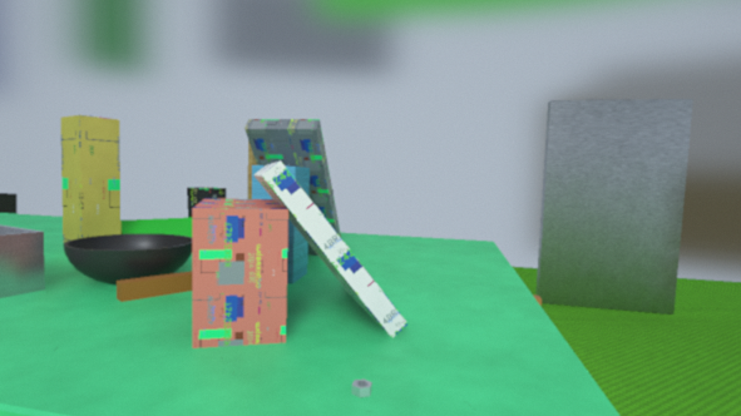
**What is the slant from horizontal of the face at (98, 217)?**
90°.

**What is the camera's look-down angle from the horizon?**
4°.

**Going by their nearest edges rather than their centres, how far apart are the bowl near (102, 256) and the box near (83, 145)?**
4 inches.

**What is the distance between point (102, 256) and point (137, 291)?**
2 inches.

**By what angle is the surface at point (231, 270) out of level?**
90°.

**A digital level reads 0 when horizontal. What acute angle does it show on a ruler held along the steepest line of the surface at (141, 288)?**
89°.

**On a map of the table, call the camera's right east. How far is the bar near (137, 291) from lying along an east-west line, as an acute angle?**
46°.

